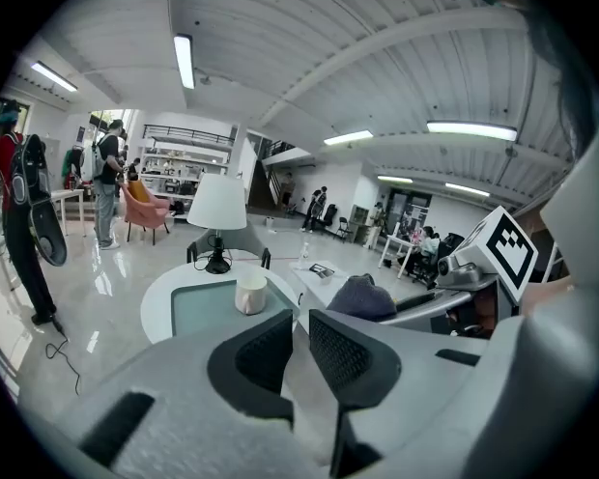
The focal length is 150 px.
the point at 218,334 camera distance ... 0.07 meters.
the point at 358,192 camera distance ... 4.50 meters.
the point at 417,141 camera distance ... 1.99 meters.
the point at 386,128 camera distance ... 2.21 meters.
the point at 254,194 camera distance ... 5.26 meters.
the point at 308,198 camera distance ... 5.60 meters.
